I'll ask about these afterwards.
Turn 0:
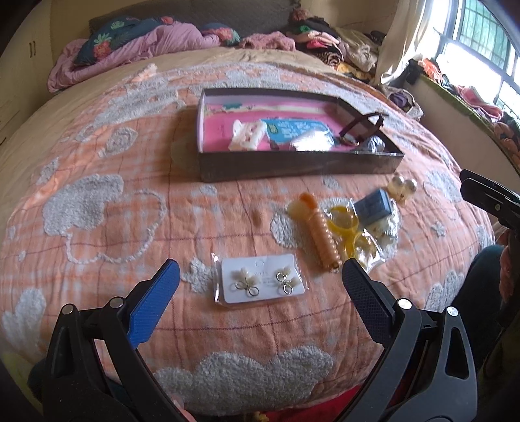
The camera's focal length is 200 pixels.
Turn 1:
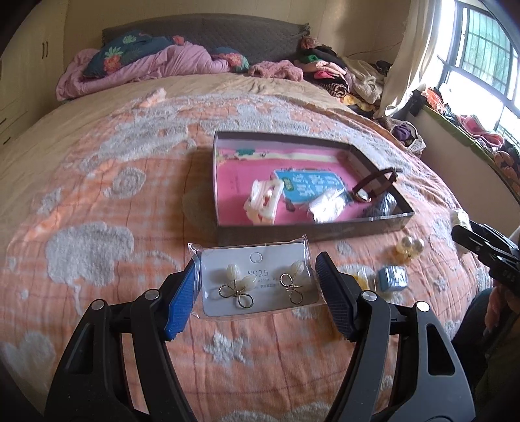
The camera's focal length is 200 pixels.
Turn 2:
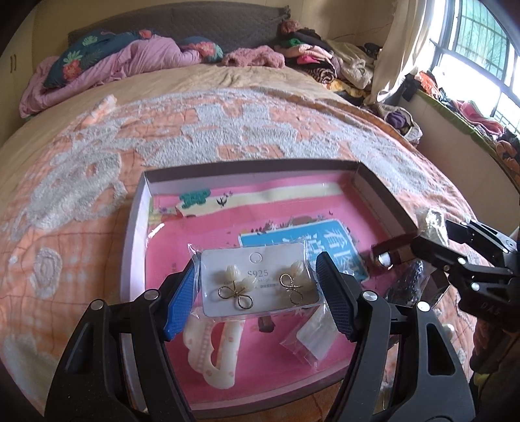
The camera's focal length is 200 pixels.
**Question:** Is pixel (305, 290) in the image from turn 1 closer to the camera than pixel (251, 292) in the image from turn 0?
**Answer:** Yes.

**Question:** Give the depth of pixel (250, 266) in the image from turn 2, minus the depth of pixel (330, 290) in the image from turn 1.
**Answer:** 21 millimeters.

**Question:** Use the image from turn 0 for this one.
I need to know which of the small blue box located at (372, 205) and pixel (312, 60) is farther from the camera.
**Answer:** Pixel (312, 60).

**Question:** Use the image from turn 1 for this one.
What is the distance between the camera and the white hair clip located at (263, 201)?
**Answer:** 231 millimeters.

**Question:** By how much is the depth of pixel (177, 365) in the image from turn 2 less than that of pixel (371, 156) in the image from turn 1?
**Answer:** 358 millimeters.

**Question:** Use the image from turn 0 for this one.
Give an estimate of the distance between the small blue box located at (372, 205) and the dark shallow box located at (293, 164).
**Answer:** 100 millimeters.

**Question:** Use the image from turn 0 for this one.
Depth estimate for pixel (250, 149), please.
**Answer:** 214 millimeters.

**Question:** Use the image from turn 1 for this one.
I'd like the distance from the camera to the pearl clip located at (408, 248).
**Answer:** 226 millimeters.

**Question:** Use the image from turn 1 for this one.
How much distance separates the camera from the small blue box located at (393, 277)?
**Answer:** 188 millimeters.

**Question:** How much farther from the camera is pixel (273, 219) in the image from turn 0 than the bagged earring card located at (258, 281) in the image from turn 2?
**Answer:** 92 millimeters.

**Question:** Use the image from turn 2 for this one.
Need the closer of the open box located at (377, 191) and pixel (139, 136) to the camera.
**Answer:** The open box located at (377, 191).

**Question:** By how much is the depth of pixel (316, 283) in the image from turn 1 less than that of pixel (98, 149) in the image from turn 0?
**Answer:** 139 millimeters.

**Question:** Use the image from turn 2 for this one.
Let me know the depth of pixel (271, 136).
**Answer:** 360 millimeters.

